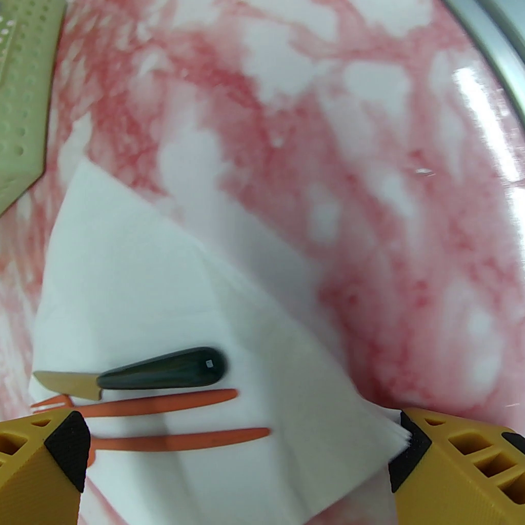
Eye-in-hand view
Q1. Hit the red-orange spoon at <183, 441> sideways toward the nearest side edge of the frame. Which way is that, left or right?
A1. Left.

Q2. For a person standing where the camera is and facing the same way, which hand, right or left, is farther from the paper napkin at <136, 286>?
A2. Right.

